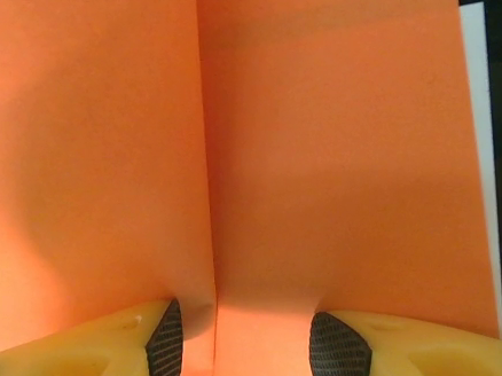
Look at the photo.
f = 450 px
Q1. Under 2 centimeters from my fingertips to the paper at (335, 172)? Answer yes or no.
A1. no

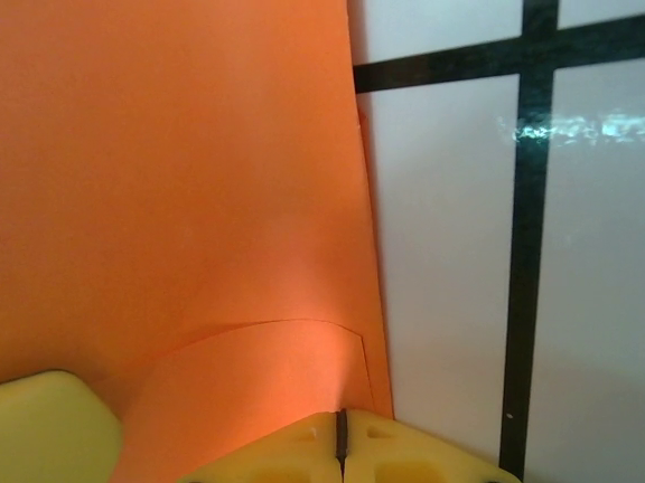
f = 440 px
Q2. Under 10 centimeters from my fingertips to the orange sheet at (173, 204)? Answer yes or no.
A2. yes

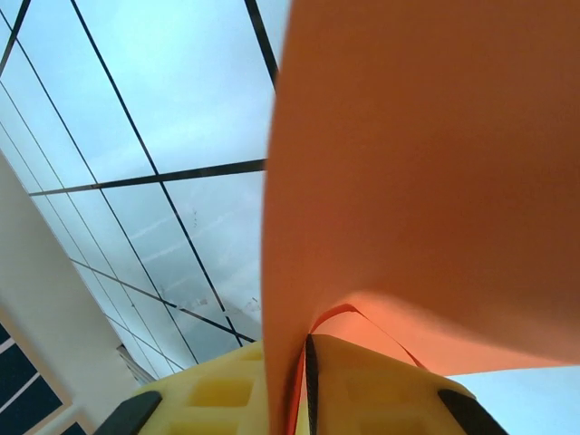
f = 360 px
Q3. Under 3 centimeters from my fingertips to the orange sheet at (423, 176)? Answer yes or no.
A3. no

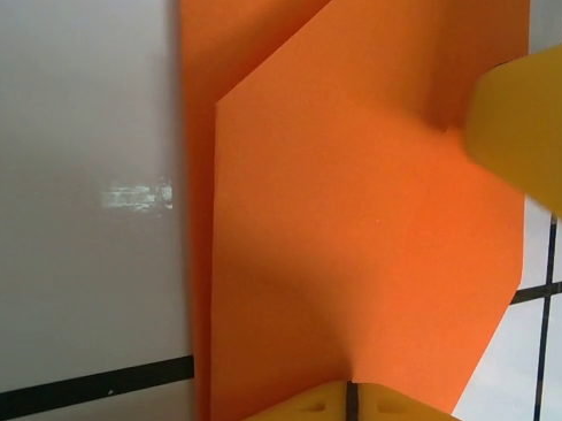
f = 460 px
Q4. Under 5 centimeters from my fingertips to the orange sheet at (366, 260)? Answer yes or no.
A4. yes

